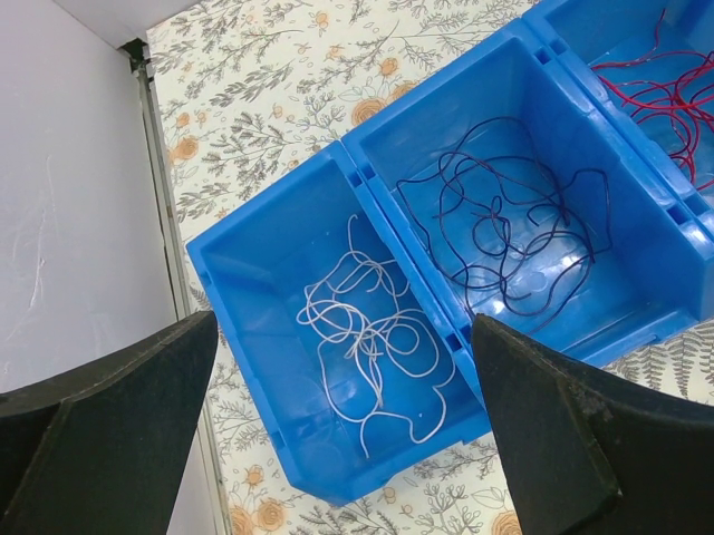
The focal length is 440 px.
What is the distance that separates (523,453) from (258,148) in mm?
442

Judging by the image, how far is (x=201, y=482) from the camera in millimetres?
453

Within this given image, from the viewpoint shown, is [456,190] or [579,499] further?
[456,190]

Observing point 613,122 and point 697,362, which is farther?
point 697,362

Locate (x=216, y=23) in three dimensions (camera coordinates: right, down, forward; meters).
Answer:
(-0.161, -0.304, 0.531)

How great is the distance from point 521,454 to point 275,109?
0.457 meters

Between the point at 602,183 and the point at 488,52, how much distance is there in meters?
0.122

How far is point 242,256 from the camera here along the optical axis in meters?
0.395

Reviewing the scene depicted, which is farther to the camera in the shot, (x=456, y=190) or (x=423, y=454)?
(x=456, y=190)

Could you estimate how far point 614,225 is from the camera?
12.60 inches

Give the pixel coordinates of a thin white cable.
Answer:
(374,336)

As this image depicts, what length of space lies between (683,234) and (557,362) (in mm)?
218

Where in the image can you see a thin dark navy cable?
[513, 234]

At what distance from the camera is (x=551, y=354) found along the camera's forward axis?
10.5 cm

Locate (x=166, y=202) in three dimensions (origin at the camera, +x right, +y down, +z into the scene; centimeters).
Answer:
(-23.5, -9.0, 56.5)

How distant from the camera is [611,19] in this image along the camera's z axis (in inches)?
13.51

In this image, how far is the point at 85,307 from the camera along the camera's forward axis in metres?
0.408

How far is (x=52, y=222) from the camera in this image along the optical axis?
0.404 meters

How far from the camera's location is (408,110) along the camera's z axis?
12.65 inches
